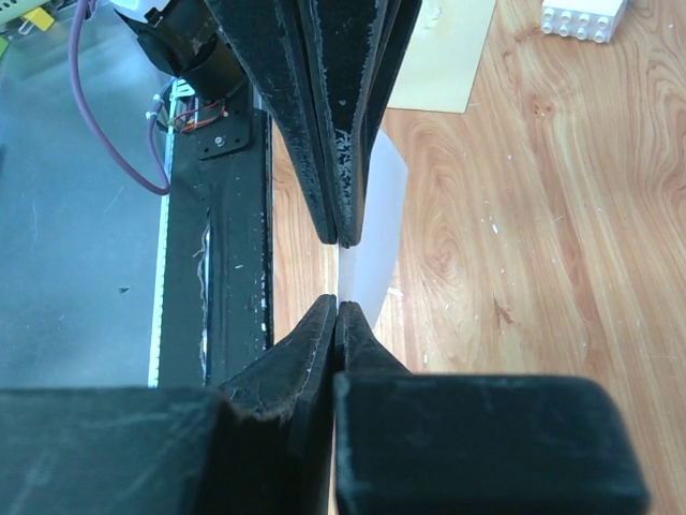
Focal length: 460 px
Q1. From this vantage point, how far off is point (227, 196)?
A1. Roughly 0.501 metres.

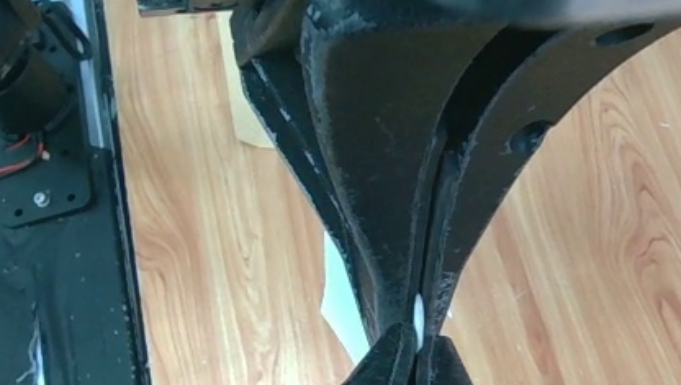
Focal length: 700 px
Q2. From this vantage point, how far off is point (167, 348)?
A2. Roughly 0.508 metres.

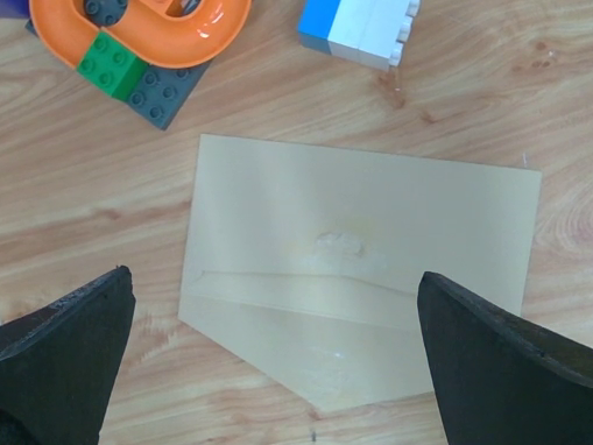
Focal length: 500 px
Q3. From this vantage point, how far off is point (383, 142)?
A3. Roughly 0.325 metres.

